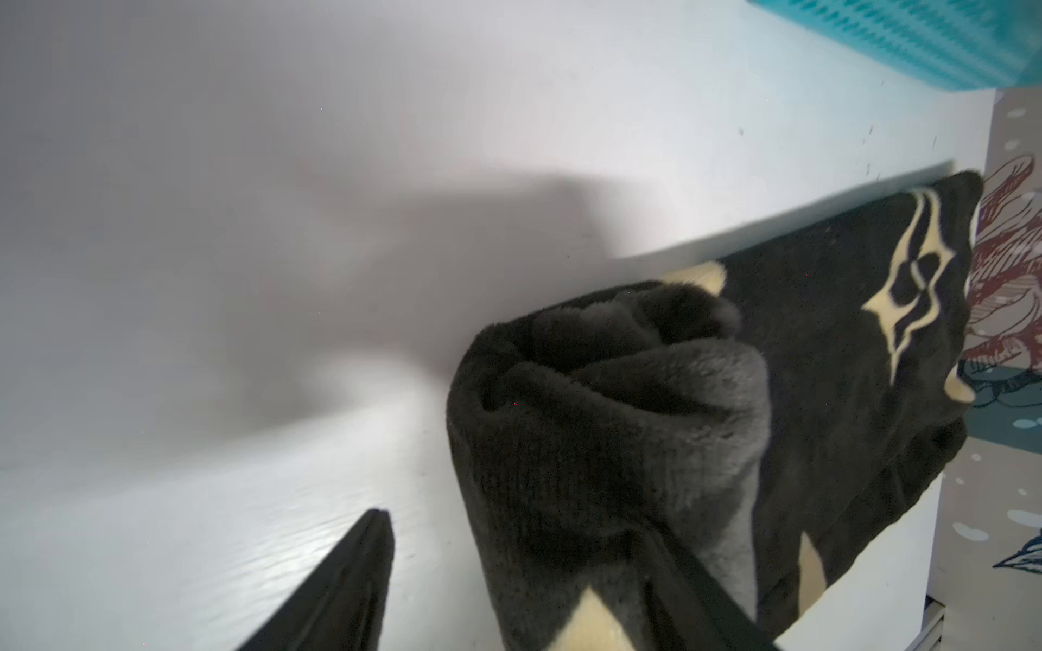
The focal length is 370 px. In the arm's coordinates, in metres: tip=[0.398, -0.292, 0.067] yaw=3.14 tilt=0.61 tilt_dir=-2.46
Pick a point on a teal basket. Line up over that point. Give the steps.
Teal basket: pixel (906, 30)
Going straight down, the gripper lands at: (453, 448)
Error right in the image ~ 0.246 m
Error up in the image ~ 0.186 m
Image right, in the arm's axes = (cos(yaw), sin(yaw)) = (cos(3.14), sin(3.14)) = (-1.000, 0.002)
Image up, in the arm's axes = (-sin(yaw), cos(yaw)) = (-0.002, -1.000)
Move = error right * image right + error up * image up = 0.246 * (-1.000, 0.002) + 0.186 * (-0.002, -1.000) = (-0.246, -0.186) m
Goal = tip + move = (0.398, -0.292) + (-0.246, -0.186) = (0.152, -0.478) m
Length of the move = sqrt((-0.246)**2 + (-0.186)**2) = 0.308 m
Lined up before the move (within 0.02 m)? 0.308 >= 0.02, so no
